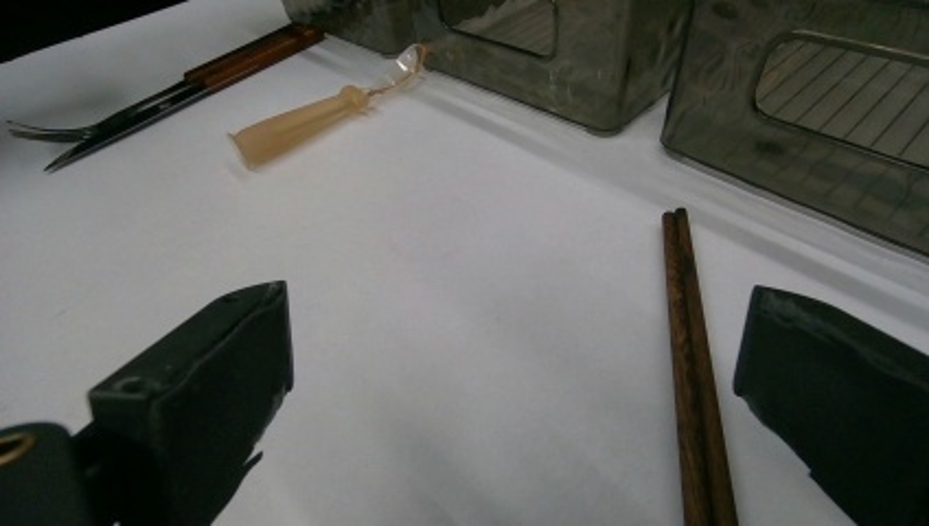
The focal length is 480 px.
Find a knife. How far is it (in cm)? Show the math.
Location: (213, 75)
Edges: (57, 140), (321, 41)
Size in the image = √((321 - 57)² + (140 - 41)²) = 282 px
Actual size ≈ 18.8 cm
Distance = focal length × actual size / size in the image = 480 × 18.8 / 282 = 32.0 cm
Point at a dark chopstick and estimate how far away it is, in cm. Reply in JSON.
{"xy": [708, 496], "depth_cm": 12.0}
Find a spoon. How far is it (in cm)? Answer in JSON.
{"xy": [274, 134], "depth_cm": 25.6}
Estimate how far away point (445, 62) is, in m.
0.289
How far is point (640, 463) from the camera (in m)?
0.131
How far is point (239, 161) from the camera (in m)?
0.267
